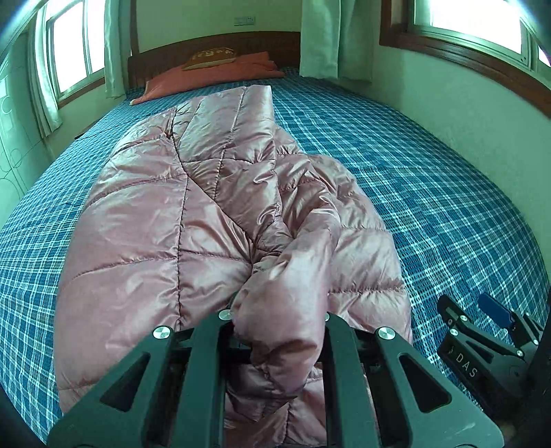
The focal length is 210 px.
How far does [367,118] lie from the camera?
0.52m

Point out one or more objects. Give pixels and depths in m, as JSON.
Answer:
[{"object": "plaid bed", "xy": [430, 193], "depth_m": 0.290}]

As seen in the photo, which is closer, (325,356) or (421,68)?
(325,356)

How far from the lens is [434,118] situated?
0.48 meters

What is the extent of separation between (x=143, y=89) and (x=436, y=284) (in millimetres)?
1915

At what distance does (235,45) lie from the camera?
1167 mm

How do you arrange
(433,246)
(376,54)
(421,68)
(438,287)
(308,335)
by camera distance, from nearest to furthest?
1. (308,335)
2. (438,287)
3. (433,246)
4. (421,68)
5. (376,54)

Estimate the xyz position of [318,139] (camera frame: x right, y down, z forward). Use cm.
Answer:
(8.8, -17.2, 40.1)

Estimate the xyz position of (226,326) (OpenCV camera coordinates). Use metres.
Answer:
(-0.019, 0.040, 0.075)

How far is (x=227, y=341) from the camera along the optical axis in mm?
71

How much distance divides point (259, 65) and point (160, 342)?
1449mm

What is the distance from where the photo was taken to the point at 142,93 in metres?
1.11

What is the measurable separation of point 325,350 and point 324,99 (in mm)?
791

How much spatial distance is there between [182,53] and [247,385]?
1.84m

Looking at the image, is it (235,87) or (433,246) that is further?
(235,87)

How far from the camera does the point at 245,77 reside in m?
1.03

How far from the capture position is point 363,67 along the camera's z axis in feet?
2.21

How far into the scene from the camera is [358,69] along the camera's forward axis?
677mm
